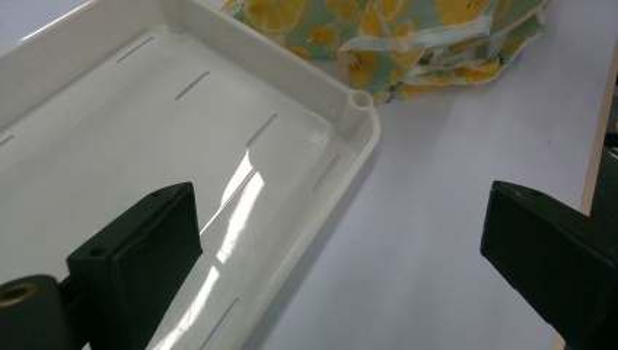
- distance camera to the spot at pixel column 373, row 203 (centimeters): 21.9
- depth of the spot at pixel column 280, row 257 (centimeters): 19.5
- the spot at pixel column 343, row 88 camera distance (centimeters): 20.8
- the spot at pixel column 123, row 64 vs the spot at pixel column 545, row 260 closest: spot at pixel column 545, row 260
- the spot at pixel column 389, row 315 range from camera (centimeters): 18.9
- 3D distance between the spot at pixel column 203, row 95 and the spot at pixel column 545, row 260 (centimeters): 22.3
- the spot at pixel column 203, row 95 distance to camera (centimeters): 23.3
